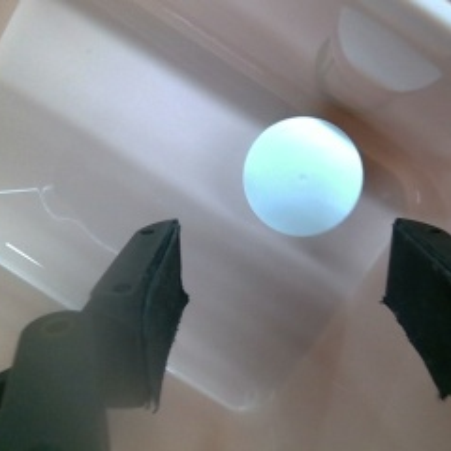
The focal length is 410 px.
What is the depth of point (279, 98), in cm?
18.7
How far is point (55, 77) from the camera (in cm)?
19.1
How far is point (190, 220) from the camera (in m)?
0.199
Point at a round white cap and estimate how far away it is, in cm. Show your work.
Position in the image: (303, 175)
Opposite edges: (243, 176), (363, 176)
Apparent size = 363 - 243 = 120 px
Real size ≈ 4.0 cm
Depth = focal length × real size / apparent size = 410 × 4.0 / 120 = 13.7 cm
